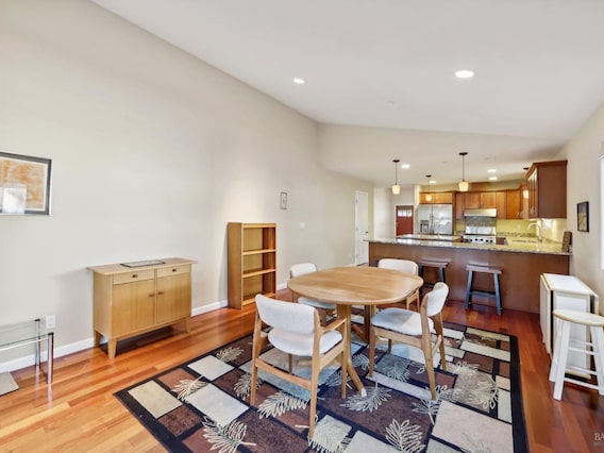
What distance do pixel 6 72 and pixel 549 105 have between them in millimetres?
4803

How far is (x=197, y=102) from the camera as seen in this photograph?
374 centimetres

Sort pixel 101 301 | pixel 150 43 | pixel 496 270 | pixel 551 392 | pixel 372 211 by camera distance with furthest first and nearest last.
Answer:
pixel 372 211 → pixel 496 270 → pixel 150 43 → pixel 101 301 → pixel 551 392

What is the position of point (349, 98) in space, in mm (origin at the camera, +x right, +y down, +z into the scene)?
(618, -1694, 3829)

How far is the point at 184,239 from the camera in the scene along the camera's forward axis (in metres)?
3.65

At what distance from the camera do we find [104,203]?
2.88 meters

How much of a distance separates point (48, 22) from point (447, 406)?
4.45 meters

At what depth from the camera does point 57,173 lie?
2558mm

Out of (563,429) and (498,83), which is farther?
(498,83)

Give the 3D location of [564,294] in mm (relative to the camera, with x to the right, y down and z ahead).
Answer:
(2179, 563, 2485)

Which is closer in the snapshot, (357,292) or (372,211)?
(357,292)

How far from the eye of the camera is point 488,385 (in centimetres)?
226

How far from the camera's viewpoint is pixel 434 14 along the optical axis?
182 centimetres

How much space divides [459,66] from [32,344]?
14.2 ft

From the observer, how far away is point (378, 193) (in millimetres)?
9453

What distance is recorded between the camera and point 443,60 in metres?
2.34

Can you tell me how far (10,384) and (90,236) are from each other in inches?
51.2

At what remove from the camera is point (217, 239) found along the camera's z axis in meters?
4.09

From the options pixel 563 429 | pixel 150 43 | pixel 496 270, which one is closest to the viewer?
pixel 563 429

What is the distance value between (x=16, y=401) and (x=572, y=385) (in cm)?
409

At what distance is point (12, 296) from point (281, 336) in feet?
7.55

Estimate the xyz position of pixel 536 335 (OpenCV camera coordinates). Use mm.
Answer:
(2586, 1205, 3284)
